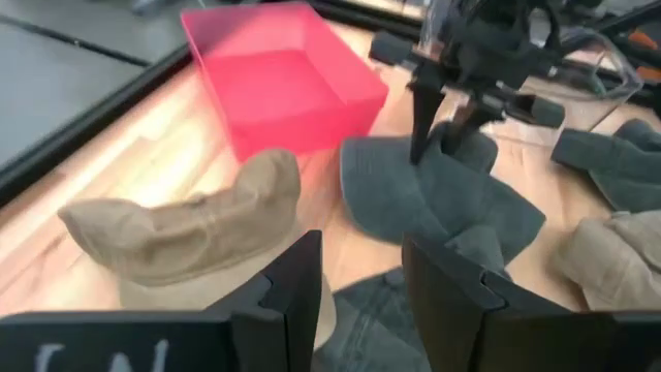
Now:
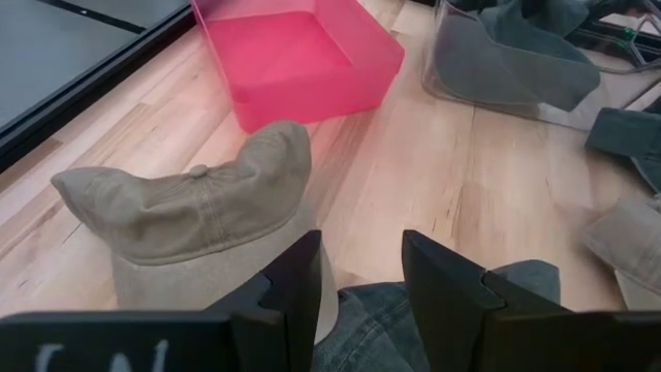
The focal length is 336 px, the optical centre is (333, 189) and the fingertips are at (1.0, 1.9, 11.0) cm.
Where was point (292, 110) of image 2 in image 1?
[286, 142]
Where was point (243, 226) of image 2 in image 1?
[246, 243]
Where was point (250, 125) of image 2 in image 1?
[246, 157]
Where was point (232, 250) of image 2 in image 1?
[237, 266]
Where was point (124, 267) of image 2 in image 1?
[134, 290]
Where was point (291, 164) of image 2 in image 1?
[284, 187]
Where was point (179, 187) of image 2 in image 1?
[181, 212]
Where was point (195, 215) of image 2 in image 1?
[203, 235]
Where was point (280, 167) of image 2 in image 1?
[274, 190]
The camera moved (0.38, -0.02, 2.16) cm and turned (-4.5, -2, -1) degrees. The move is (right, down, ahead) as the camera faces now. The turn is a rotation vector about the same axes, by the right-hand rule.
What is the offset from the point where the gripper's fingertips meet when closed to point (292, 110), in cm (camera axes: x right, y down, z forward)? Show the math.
Match in image 1: (286, 142)
Lens distortion: small
Without the rotation = (286, 142) rotated by (4.5, 2, 1) degrees = (298, 114)
Parallax in x = 298 - 292 = 6 px, too small to triangulate
Estimated depth ≈ 33.4 cm
Right of the camera = (x - centre x) × depth / focal length = (292 - 333) × 33.4 / 336 = -4.1 cm
Down from the camera = (y - centre y) × depth / focal length = (110 - 189) × 33.4 / 336 = -7.9 cm
From the fingertips = (right, down, depth) - fingertips = (-4.1, -7.9, 33.4) - (1.0, 1.9, 11.0) = (-5.1, -9.8, 22.4) cm
Is that point where the fingertips would close? no
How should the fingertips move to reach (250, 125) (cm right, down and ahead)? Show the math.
Match in image 1: (246, 157)
Lens distortion: small
Without the rotation = (246, 157) rotated by (4.5, 2, 1) degrees = (258, 129)
Parallax in x = 258 - 250 = 8 px, too small to triangulate
Estimated depth ≈ 33.0 cm
Right of the camera = (x - centre x) × depth / focal length = (250 - 333) × 33.0 / 336 = -8.2 cm
Down from the camera = (y - centre y) × depth / focal length = (125 - 189) × 33.0 / 336 = -6.3 cm
From the fingertips = (right, down, depth) - fingertips = (-8.2, -6.3, 33.0) - (1.0, 1.9, 11.0) = (-9.2, -8.2, 22.0) cm
Is that point where the fingertips would close? no
